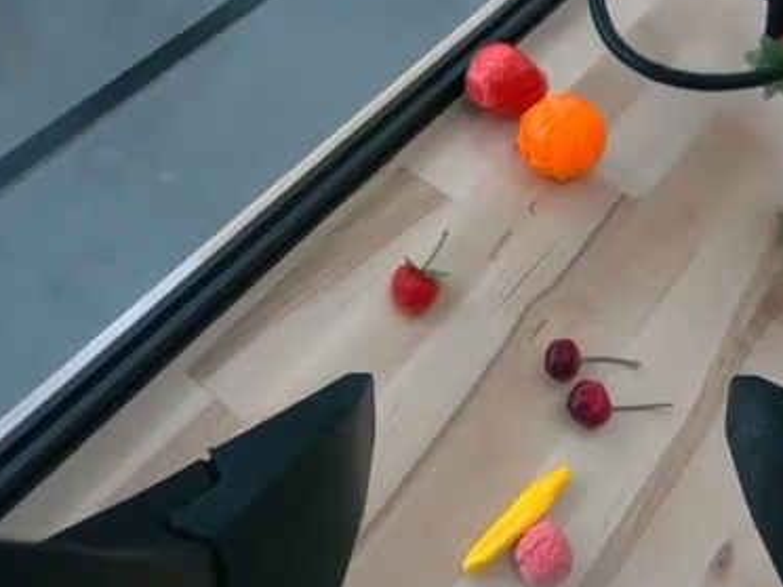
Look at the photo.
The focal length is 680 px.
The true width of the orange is 51 mm.
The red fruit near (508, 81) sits 415 mm from the camera.
